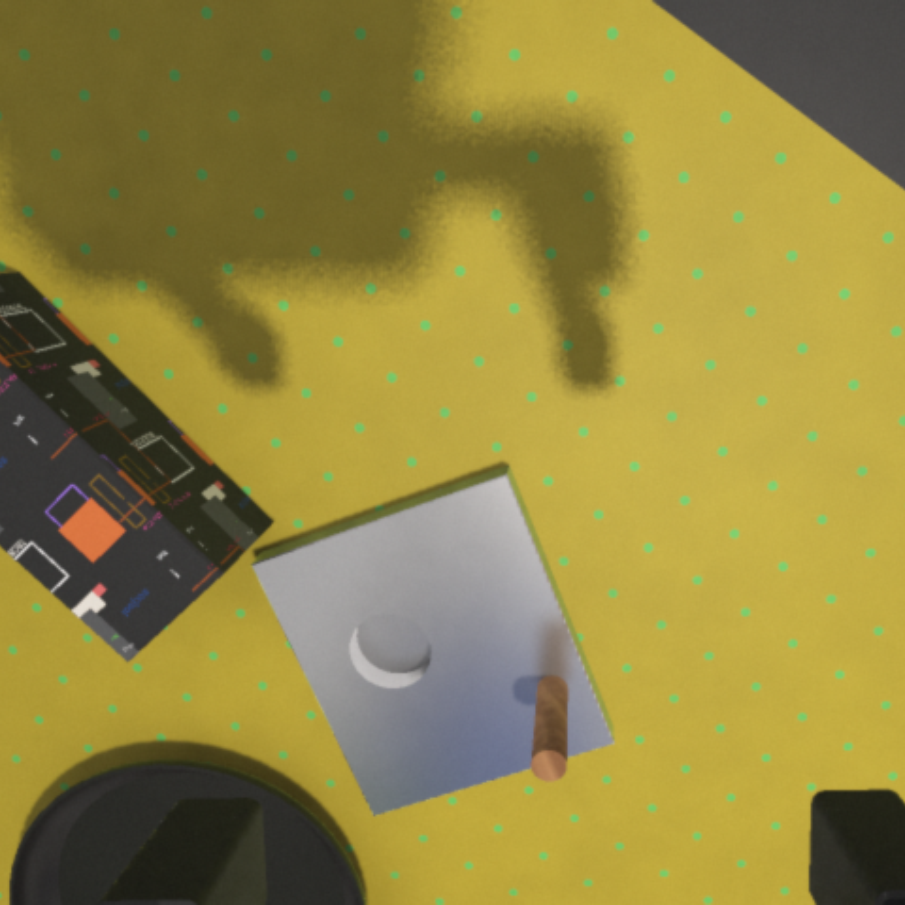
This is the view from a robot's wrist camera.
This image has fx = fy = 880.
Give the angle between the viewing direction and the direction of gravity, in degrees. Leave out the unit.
17

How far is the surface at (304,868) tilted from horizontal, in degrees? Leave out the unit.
0

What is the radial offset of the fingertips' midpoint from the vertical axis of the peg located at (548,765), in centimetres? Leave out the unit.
8

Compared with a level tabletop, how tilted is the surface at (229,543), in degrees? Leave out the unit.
90

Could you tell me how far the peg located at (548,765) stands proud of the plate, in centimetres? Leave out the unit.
4

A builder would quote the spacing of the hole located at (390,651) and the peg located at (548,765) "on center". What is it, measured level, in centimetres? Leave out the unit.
6

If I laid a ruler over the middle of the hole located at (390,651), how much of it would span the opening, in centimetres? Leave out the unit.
3

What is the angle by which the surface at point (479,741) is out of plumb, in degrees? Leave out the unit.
90

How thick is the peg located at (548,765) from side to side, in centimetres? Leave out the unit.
1

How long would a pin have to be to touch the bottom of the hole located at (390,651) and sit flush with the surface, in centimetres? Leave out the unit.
1

